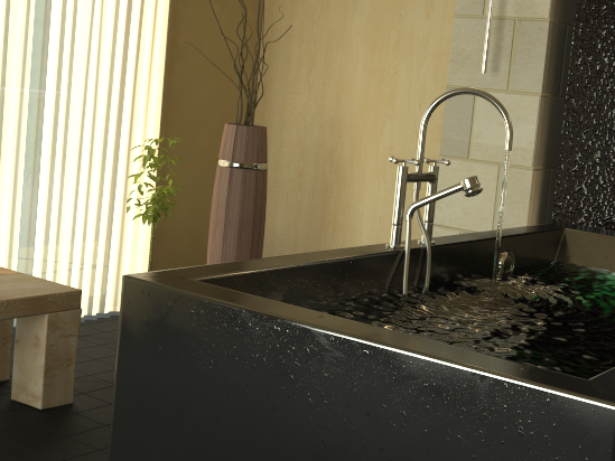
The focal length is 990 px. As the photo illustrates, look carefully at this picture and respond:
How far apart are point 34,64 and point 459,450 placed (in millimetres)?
3226

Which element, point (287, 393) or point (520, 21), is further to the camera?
point (520, 21)

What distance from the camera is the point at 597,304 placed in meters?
2.76

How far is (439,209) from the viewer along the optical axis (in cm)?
436

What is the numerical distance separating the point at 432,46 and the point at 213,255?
1447 millimetres

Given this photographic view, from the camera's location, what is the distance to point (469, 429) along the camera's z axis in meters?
1.57

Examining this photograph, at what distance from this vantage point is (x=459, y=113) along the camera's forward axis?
4267 mm

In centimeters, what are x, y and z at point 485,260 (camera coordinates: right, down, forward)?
(56, 9, 309)

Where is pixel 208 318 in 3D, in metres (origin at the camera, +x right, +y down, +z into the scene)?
(-0.18, 0.17, 1.92)

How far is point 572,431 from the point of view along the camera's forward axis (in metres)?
1.46

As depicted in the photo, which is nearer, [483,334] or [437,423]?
[437,423]

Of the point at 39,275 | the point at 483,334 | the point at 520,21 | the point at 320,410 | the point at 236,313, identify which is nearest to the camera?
the point at 320,410

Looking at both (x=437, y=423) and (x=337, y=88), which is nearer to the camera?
(x=437, y=423)

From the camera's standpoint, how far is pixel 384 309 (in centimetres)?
248

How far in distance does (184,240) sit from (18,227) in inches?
40.4

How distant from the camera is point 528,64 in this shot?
405cm

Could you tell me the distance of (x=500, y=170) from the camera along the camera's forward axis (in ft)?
13.6

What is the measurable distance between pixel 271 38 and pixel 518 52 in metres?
1.68

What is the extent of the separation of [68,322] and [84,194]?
124 centimetres

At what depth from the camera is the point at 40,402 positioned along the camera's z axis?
3.46m

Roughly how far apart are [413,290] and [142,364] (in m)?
0.93

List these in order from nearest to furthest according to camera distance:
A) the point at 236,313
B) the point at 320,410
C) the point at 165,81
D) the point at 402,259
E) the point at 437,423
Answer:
1. the point at 437,423
2. the point at 320,410
3. the point at 236,313
4. the point at 402,259
5. the point at 165,81

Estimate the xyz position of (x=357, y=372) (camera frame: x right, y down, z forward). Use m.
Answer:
(0.09, 0.24, 1.71)
